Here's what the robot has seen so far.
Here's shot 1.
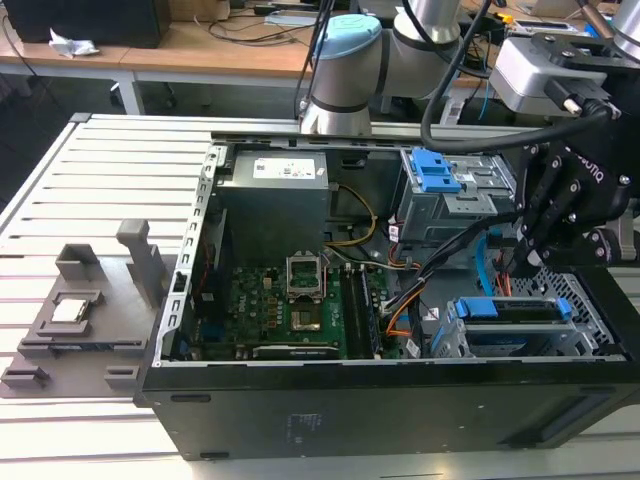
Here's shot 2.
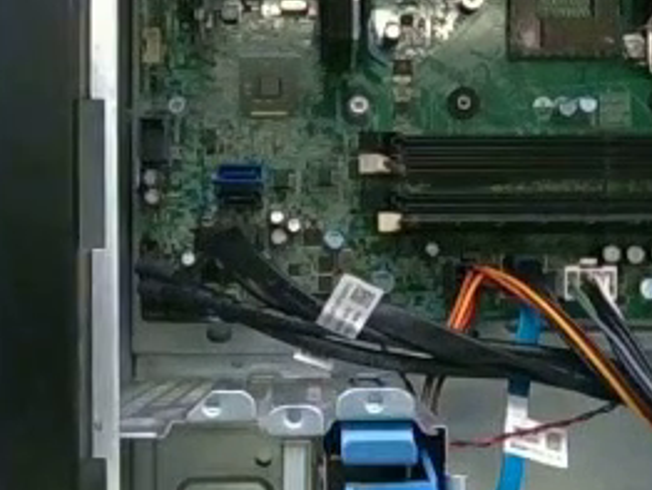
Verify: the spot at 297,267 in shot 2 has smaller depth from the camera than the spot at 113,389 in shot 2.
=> no
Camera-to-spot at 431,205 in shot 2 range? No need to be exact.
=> Maybe 0.35 meters.
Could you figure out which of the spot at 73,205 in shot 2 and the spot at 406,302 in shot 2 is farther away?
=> The spot at 406,302 in shot 2 is farther.
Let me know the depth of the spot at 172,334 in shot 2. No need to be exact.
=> It's roughly 0.37 meters from the lens.
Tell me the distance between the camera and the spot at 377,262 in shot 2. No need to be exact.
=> About 0.36 meters from the camera.
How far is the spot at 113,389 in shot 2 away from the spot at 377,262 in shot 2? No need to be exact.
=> Roughly 0.17 meters.
